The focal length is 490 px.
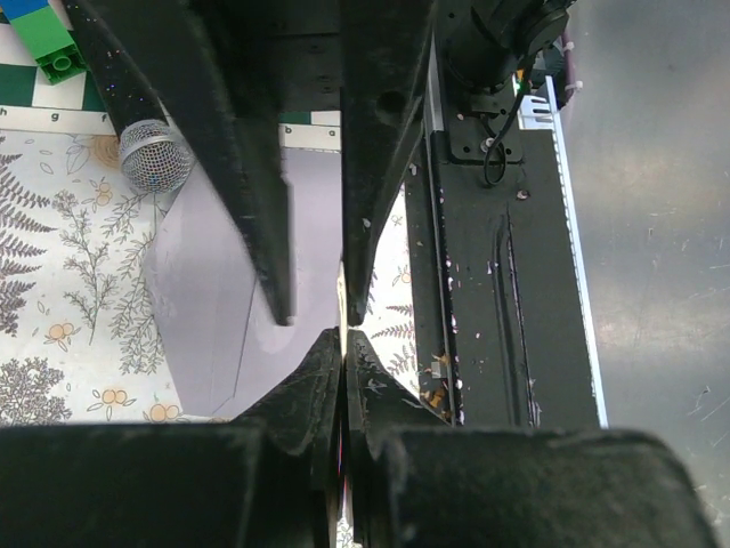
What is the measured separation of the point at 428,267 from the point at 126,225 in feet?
0.807

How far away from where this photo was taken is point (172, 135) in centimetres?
35.3

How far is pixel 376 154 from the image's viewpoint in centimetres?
12.7

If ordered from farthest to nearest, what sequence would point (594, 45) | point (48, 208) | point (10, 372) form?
point (594, 45) → point (48, 208) → point (10, 372)

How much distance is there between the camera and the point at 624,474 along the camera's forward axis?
32 mm

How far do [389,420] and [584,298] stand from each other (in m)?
0.402

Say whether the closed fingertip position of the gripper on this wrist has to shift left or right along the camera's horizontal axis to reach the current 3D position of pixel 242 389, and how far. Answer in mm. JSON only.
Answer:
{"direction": "left", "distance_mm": 85}

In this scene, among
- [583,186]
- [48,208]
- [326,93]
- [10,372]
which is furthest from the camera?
[583,186]

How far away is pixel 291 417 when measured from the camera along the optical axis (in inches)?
3.18

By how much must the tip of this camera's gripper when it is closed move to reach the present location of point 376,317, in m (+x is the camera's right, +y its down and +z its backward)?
(0.016, 0.015, -0.248)

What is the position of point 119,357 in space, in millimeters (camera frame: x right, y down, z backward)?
(-179, 61, -350)

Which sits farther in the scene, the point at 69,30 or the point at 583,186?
the point at 583,186

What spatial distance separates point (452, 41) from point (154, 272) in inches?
12.79

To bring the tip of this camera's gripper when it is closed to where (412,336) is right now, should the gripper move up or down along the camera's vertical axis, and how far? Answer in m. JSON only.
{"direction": "down", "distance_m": 0.030}

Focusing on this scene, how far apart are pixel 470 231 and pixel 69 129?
13.36 inches

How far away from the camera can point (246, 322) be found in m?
0.373

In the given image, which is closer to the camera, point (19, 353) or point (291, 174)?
point (19, 353)

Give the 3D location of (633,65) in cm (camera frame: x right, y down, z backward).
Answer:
(27.7, -21.5, -51.2)

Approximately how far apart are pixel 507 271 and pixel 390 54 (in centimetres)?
34.4

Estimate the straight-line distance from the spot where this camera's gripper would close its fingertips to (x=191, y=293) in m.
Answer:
0.251

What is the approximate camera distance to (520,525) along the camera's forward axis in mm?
30

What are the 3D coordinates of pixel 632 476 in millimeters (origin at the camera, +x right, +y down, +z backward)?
(17, 13, -32)

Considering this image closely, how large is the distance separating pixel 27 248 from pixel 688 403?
555 millimetres

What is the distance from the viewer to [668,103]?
509 millimetres

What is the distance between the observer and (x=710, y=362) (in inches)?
17.54

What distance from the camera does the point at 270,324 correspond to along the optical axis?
1.237 feet
